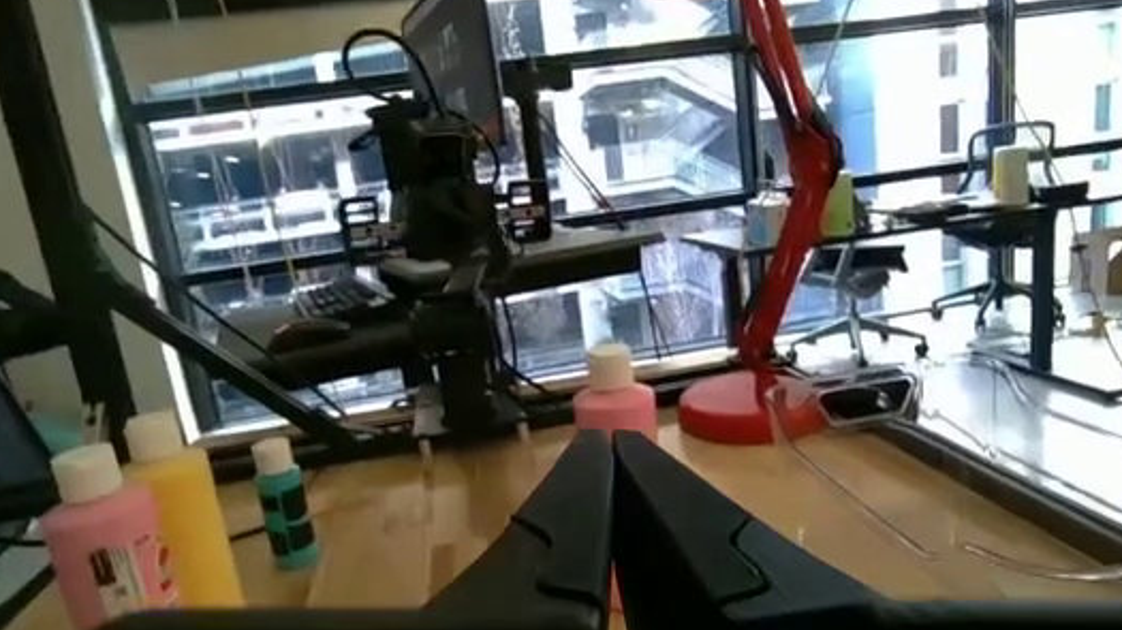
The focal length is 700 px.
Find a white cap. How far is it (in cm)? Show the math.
Location: (84, 466)
Edge pixels: (79, 449), (95, 498)
Size in the image = √((95 - 79)² + (498 - 449)²) = 52 px
Actual size ≈ 2.6 cm
Depth = focal length × actual size / size in the image = 700 × 2.6 / 52 = 35.0 cm
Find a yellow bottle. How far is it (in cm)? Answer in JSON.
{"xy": [169, 464], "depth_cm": 39.6}
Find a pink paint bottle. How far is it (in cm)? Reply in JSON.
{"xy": [107, 556], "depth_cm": 34.3}
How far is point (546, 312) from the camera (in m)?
3.690
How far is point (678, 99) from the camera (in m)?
3.624
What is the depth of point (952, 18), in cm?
368.8
